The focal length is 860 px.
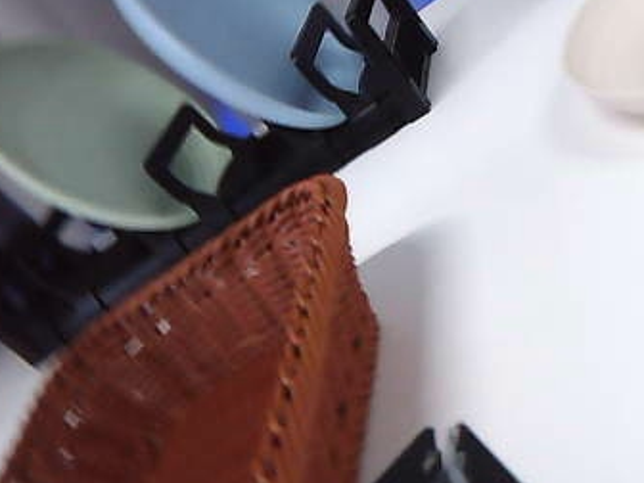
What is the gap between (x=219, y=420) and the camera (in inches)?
17.52

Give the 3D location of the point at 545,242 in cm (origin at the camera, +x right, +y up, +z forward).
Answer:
(9.7, 0.0, 36.8)

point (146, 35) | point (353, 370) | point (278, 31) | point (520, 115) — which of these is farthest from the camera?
point (278, 31)

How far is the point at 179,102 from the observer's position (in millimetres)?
764

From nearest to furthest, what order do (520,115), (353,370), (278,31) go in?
1. (353,370)
2. (520,115)
3. (278,31)

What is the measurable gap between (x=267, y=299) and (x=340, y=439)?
127 mm

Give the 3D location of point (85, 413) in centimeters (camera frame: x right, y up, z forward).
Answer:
(-12.0, -8.9, 46.5)

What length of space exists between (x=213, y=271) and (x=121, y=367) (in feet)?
0.28

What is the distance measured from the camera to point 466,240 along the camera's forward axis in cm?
41.9

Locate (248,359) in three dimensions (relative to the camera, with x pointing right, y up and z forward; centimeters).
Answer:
(-3.9, -6.3, 46.6)

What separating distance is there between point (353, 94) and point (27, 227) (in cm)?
36.4

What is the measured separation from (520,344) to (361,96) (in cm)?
30.9

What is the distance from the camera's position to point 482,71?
1.884 feet

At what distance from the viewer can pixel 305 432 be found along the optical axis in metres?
0.29

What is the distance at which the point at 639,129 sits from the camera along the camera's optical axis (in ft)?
1.25

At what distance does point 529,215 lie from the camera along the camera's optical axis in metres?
0.39

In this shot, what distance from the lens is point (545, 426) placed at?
0.28m

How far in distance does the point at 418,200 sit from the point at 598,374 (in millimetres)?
224

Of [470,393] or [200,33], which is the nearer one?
[470,393]

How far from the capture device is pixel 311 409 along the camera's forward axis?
1.002 feet

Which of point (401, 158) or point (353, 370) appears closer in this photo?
point (353, 370)

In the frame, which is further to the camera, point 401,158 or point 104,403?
point 401,158

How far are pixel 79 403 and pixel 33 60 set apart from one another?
351 millimetres
